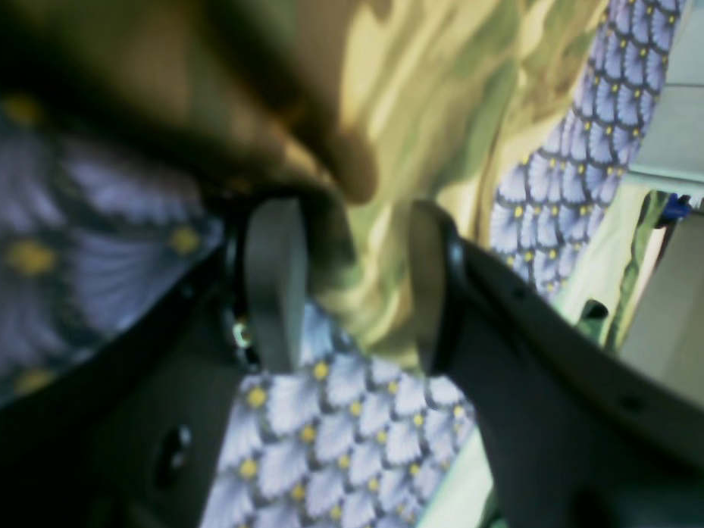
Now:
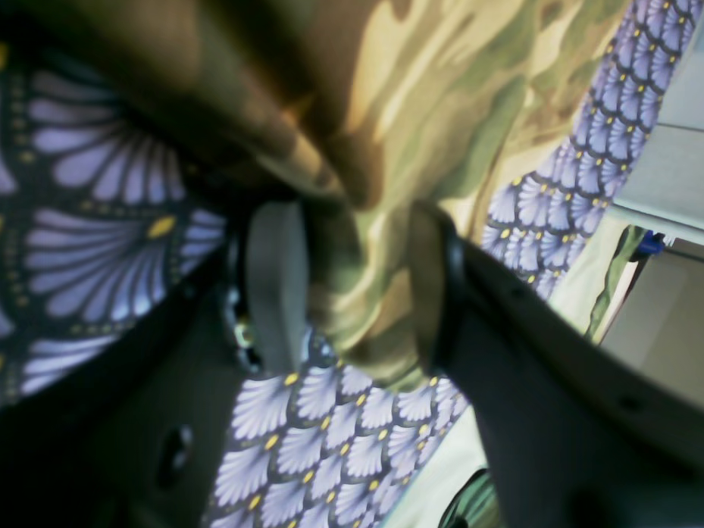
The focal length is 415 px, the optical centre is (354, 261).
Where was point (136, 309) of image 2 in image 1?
hidden
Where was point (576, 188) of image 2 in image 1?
[588, 159]
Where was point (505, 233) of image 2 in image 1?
[518, 212]
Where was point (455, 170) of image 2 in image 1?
[455, 156]
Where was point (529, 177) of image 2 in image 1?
[536, 154]
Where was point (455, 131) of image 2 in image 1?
[457, 114]
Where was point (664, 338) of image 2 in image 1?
[699, 305]
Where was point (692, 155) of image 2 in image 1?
out of view
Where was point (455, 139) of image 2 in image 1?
[459, 122]
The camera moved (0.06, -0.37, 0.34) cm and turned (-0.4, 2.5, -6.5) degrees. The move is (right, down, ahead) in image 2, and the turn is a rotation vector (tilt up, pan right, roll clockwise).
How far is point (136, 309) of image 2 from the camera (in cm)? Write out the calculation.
Match in image 1: hidden, so can't triangulate
Estimated depth ≈ 10.2 cm
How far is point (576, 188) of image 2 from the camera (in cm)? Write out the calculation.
Match in image 1: (588, 159)
Lens distortion: small
With the camera's turn undone = (588, 159) rotated by (0.4, -2.5, 6.5) degrees = (575, 184)
Disparity in y = 184 - 188 = -4 px, too small to triangulate
Estimated depth ≈ 28.4 cm
